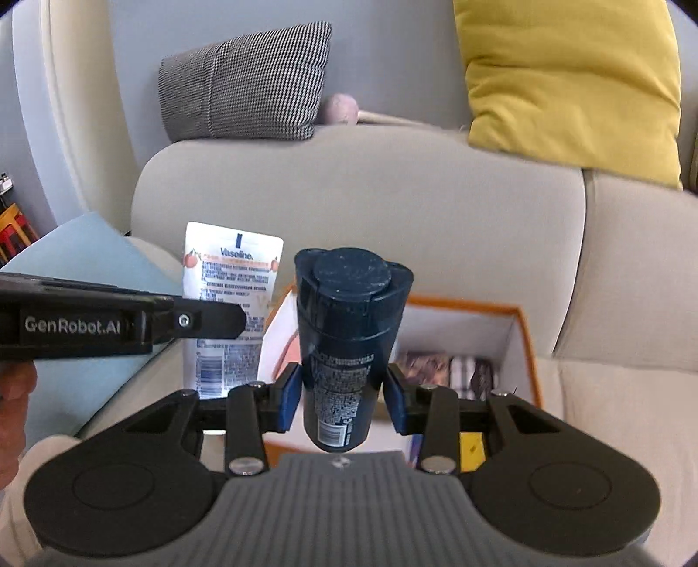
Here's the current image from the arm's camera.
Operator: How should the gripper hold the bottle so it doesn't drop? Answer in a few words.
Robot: Firmly, from both sides.
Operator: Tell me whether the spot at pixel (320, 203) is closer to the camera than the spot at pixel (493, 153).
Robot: no
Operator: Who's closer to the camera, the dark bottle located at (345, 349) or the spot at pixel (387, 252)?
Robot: dark bottle located at (345, 349)
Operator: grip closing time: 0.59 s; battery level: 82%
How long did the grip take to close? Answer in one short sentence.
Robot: The grip took 0.59 s to close.
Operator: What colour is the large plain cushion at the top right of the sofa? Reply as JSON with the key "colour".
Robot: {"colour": "yellow"}
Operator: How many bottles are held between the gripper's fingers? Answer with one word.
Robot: One
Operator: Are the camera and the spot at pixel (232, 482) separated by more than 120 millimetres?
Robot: no
